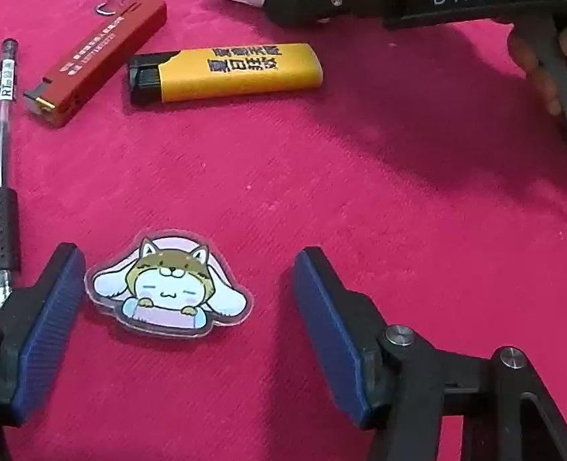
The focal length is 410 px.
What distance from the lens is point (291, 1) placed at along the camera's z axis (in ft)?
0.53

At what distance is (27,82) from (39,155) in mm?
42

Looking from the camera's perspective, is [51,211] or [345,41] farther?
[345,41]

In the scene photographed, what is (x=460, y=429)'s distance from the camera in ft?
0.40

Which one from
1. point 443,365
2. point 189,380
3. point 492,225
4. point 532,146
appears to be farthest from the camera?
point 532,146

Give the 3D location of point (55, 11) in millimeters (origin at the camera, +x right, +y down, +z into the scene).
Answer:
(-112, -110, 163)

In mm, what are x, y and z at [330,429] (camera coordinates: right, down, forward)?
(17, 59, 113)

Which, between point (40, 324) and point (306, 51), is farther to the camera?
point (306, 51)

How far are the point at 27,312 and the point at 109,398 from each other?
0.127 ft

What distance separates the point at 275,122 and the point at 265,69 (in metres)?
0.02

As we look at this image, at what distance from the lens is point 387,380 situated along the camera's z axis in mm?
74

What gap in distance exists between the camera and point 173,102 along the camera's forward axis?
15.2 cm

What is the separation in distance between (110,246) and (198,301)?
36 mm

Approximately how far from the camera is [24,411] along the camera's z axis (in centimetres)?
6.2

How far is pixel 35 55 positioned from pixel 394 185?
165mm

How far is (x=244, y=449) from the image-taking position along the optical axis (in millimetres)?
105

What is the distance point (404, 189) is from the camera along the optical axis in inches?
6.19

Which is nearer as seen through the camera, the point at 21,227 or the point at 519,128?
the point at 21,227

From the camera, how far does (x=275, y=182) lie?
5.74 inches

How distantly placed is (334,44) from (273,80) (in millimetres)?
55

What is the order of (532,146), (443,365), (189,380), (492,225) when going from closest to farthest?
1. (443,365)
2. (189,380)
3. (492,225)
4. (532,146)

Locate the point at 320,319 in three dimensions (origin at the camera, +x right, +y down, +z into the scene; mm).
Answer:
(9, 21, 97)

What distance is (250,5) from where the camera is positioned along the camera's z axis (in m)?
0.18
